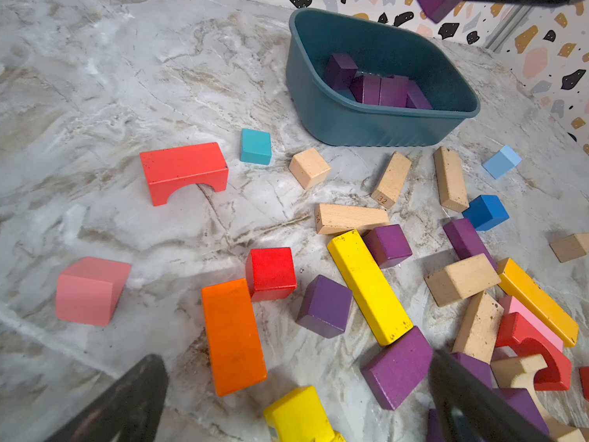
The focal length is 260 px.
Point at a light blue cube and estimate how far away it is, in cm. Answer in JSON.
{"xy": [507, 159], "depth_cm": 36.2}
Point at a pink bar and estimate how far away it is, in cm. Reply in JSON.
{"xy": [512, 306], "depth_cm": 25.3}
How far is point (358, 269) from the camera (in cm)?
21.9
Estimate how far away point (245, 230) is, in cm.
21.9
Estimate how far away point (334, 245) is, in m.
0.223
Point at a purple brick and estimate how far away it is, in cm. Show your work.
Pixel: (394, 372)
Edge pixels: (373, 393), (429, 343)
Span in the image = sqrt((429 - 373)**2 + (393 - 343)**2) = 75 px
Actual span ~ 5.7 cm
Depth = focal length * actual span / span in the image = 260 * 5.7 / 75 = 19.8 cm
